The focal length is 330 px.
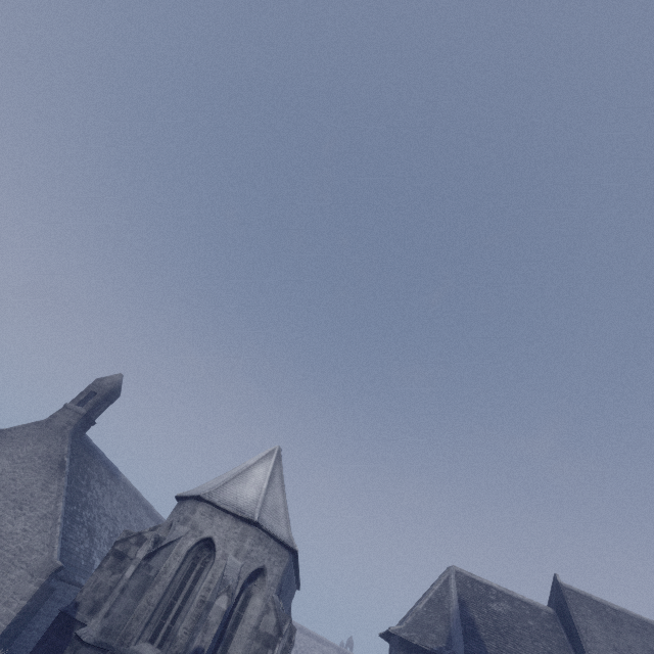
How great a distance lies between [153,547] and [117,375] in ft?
49.7

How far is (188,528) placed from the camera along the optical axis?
45.8 feet

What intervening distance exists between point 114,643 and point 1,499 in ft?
38.8

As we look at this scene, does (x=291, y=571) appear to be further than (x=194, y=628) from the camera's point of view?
Yes

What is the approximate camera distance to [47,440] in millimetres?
19906

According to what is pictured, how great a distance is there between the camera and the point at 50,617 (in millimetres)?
16234

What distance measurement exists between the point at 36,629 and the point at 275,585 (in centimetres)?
1215

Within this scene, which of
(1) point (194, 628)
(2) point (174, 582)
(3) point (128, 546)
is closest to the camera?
(1) point (194, 628)

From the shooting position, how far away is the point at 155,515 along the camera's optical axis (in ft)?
110

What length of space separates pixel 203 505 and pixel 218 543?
5.58ft

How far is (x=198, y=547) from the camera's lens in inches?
545

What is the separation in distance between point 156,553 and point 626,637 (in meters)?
24.6

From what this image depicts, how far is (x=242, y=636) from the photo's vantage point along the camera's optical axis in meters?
12.9

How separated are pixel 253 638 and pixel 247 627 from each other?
0.46 m

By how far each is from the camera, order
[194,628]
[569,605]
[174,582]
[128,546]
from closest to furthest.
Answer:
[194,628] < [174,582] < [128,546] < [569,605]

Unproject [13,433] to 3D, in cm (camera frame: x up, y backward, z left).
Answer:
(-656, -2008, 1923)

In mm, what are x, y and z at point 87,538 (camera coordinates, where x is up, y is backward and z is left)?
(-12402, -19219, 14084)

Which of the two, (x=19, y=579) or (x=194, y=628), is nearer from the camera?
(x=194, y=628)

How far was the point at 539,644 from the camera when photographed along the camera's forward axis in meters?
16.8

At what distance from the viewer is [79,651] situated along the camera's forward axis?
1052cm

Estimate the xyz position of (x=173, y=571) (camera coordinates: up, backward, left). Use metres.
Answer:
(-9.70, -12.96, 6.10)

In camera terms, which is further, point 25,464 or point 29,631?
point 25,464

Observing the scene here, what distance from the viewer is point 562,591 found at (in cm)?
1920
